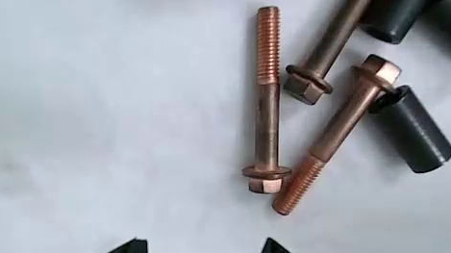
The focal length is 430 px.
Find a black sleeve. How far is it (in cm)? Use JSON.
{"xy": [418, 135], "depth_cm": 17.7}
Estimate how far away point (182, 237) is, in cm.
20.9
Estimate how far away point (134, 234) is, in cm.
21.0
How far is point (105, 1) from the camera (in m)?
0.18
